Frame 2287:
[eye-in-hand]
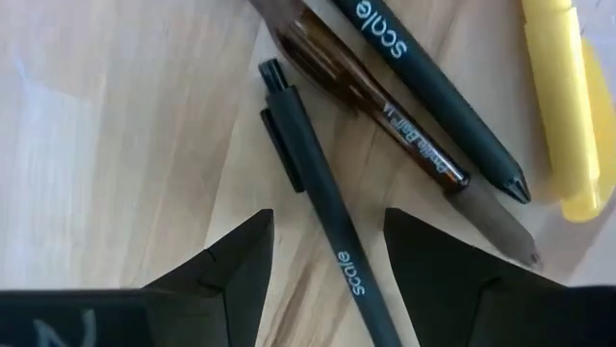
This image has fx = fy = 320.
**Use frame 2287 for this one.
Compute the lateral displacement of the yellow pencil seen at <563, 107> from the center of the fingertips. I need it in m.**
right 0.062

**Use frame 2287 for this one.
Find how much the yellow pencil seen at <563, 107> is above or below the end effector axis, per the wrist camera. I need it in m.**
up 0.042

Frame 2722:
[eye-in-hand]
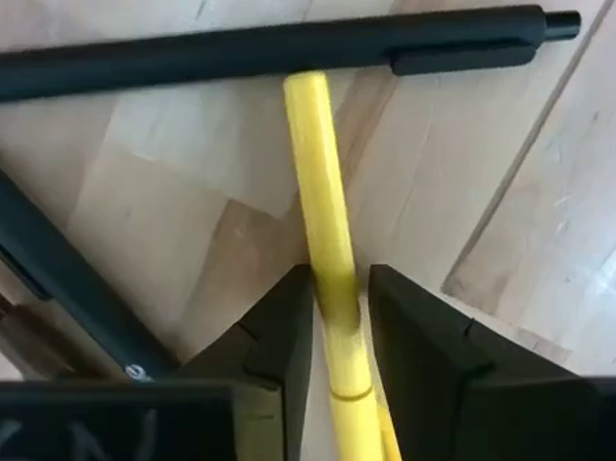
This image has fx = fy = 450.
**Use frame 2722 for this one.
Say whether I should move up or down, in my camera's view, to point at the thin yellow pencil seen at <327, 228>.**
up

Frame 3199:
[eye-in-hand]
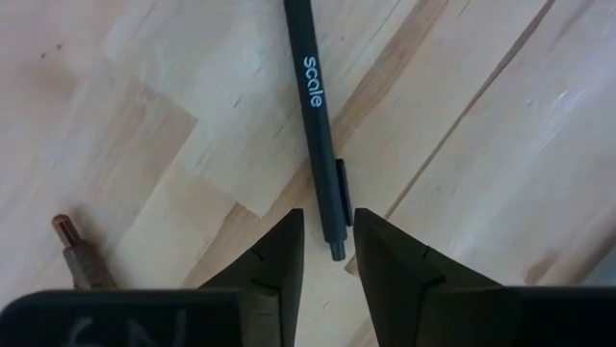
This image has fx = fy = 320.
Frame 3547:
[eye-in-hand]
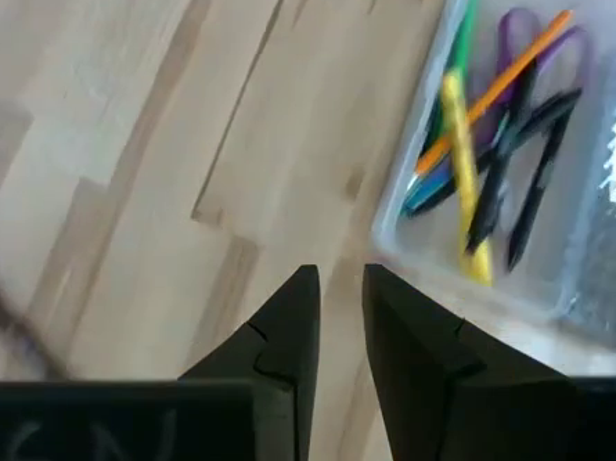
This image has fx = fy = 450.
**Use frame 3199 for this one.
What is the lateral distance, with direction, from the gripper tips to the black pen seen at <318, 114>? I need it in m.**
left 0.006

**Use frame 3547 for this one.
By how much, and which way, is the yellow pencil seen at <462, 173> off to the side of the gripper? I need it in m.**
right 0.082

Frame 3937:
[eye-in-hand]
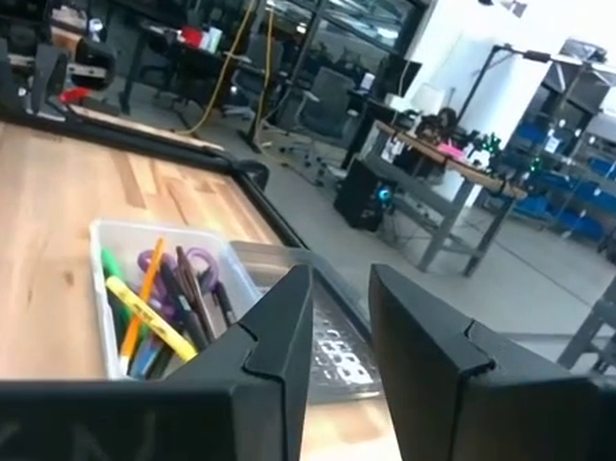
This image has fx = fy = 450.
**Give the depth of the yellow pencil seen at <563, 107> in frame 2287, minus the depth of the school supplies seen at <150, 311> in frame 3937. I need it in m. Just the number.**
-0.243

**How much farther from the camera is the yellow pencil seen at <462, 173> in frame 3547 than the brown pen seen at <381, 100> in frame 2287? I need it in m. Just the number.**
0.180

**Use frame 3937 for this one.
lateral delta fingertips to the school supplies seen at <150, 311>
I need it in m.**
left 0.126

